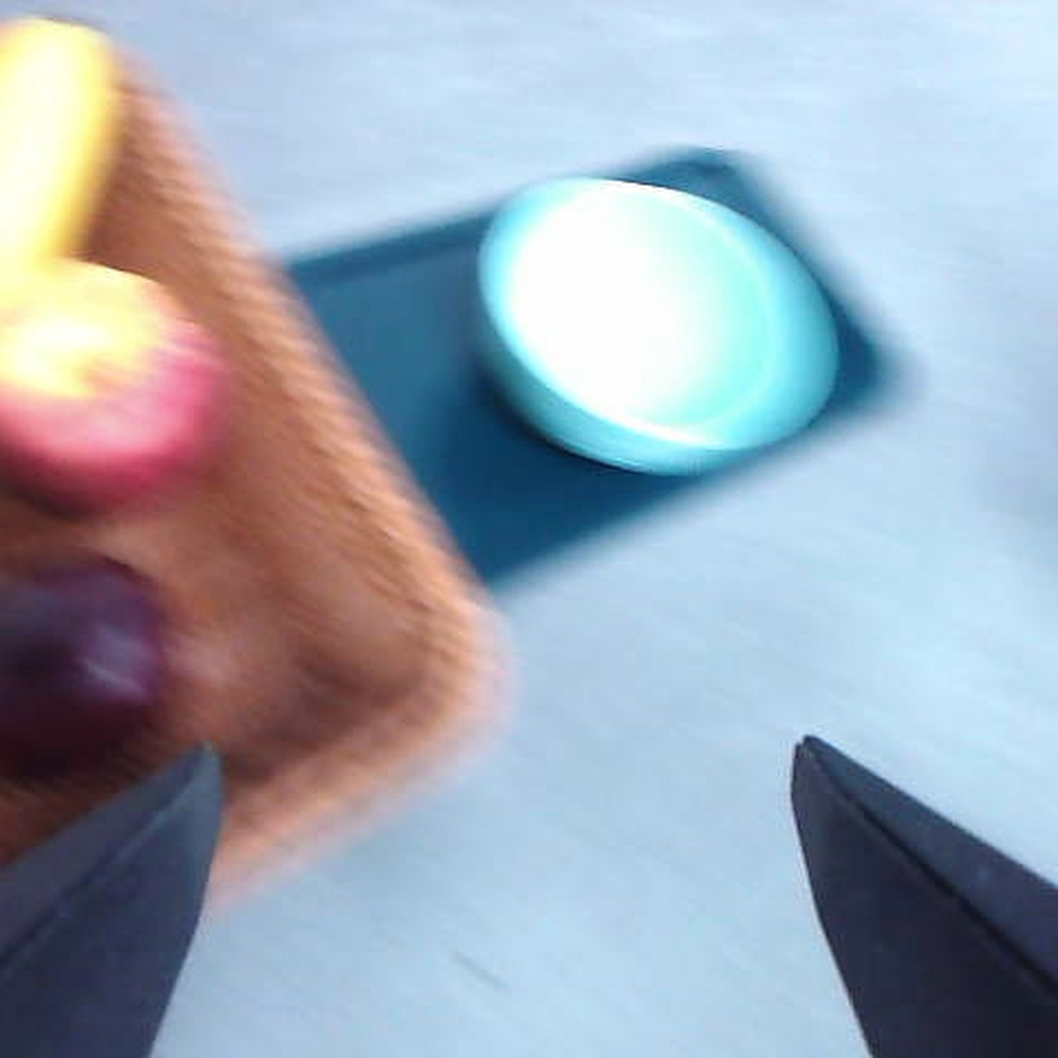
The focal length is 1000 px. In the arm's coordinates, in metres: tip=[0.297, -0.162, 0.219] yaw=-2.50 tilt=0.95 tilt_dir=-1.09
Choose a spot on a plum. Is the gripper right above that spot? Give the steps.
Plum: pixel (62, 657)
Spot straight below the gripper: (370, 1004)
Error right in the picture ≈ -0.084 m
Error up in the picture ≈ 0.063 m
Picture right, in the arm's axes = (cos(yaw), sin(yaw)) = (cos(-2.50), sin(-2.50)) = (-0.801, -0.598)
Picture up, in the arm's axes = (-sin(yaw), cos(yaw)) = (0.598, -0.801)
Move = error right · picture right + error up · picture up = -0.084 · (-0.801, -0.598) + 0.063 · (0.598, -0.801) = (0.105, 0.000) m
New position = tip + move = (0.297, -0.162) + (0.105, 0.000) = (0.402, -0.162) m
Distance to move = √(0.105² + 0.000²) = 0.105 m
Lined up (within 0.02 m)? 0.105 ≥ 0.02, so no
